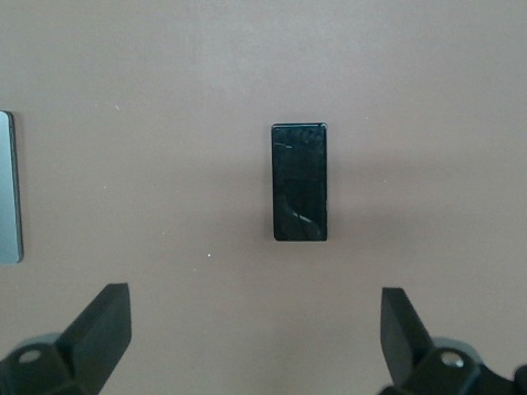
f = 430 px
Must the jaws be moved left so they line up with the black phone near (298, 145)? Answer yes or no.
no
